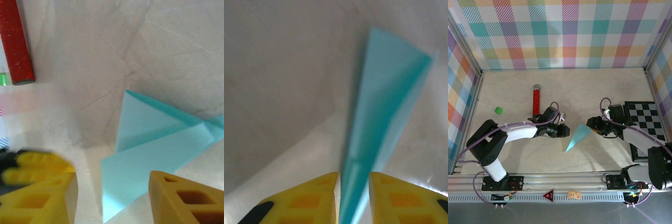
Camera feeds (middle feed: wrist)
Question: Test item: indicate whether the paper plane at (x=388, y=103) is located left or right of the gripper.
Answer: To line up with the paper plane at (x=388, y=103), the gripper must shift right.

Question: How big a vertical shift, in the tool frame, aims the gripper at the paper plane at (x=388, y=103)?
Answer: In the wrist camera image, the vertical offset of the paper plane at (x=388, y=103) from the gripper's pointing line is 0.3 inches up.

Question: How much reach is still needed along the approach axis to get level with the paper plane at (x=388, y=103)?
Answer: The approach-axis offset between the TCP and the paper plane at (x=388, y=103) is 3.4 inches.

